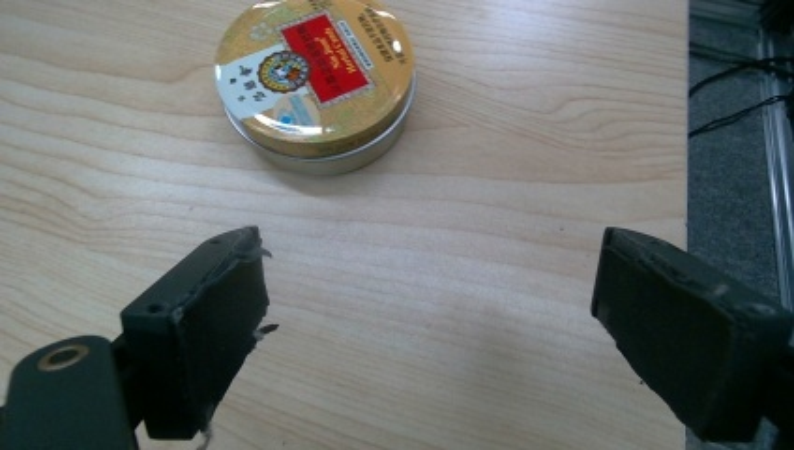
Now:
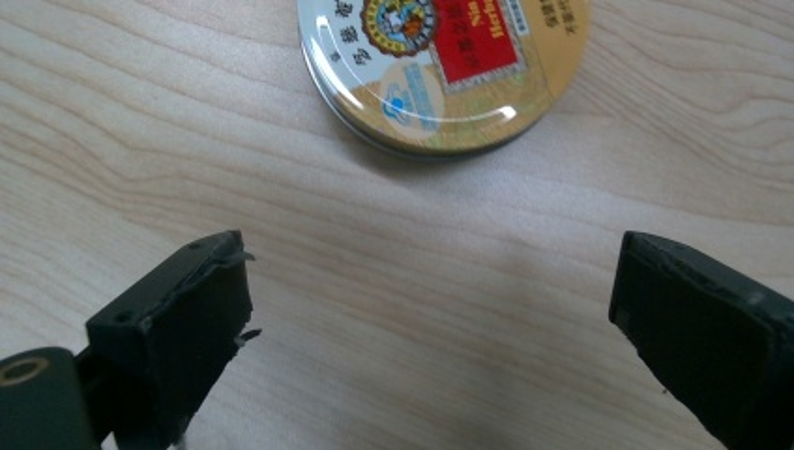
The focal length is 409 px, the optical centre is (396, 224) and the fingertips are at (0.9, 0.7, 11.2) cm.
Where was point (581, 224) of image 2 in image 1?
[467, 203]
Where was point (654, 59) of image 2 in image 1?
[489, 86]
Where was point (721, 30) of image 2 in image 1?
[533, 63]
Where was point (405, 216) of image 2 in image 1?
[321, 217]
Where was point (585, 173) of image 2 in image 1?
[459, 166]
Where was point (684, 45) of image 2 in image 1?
[509, 75]
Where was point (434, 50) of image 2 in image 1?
[309, 85]
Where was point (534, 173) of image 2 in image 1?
[418, 171]
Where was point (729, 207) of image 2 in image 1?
[579, 174]
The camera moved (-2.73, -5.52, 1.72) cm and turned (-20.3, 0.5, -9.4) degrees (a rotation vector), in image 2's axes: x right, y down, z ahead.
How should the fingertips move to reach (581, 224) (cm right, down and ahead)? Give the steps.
Same point in image 1: (467, 203)
Lens distortion: small
With the camera's turn undone = (467, 203) rotated by (20.3, -0.5, 9.4) degrees = (484, 62)
Disparity in y = 62 - 224 = -162 px
Pixels from centre = 62 - 224 = -162 px
Depth = (focal length · move down - pixels from centre · move ahead) / disparity = (409 · (-5.52) - (-162) · 1.72) / (-162) = (-2257.68 - (-278.64)) / (-162) = -1979.04 / (-162) = 12.2 cm
Right of the camera = (x - centre x) · depth / focal length = (581 - 396) · 12.2 / 409 = 5.5 cm
Down from the camera = (y - centre y) · depth / focal length = (224 - 224) · 12.2 / 409 = 0.0 cm
From the fingertips = (right, down, depth) - fingertips = (5.5, 0.0, 12.2) - (0.9, 0.7, 11.2) = (4.6, -0.7, 1.0) cm
Between the fingers? maybe
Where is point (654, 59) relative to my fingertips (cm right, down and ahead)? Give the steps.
Same point in image 1: (489, 86)
Lens distortion: small
With the camera's turn undone = (489, 86) rotated by (20.3, -0.5, 9.4) degrees = (543, -82)
Disparity in y = -82 - 59 = -141 px
Pixels from centre = -82 - 224 = -306 px
Depth = (focal length · move down - pixels from centre · move ahead) / disparity = (409 · (-5.52) - (-306) · 1.72) / (-141) = (-2257.68 - (-526.32)) / (-141) = -1731.36 / (-141) = 12.3 cm
Right of the camera = (x - centre x) · depth / focal length = (654 - 396) · 12.3 / 409 = 7.8 cm
Down from the camera = (y - centre y) · depth / focal length = (59 - 224) · 12.3 / 409 = -5.0 cm
From the fingertips = (right, down, depth) - fingertips = (7.8, -5.0, 12.3) - (0.9, 0.7, 11.2) = (6.9, -5.7, 1.1) cm
Between the fingers? no
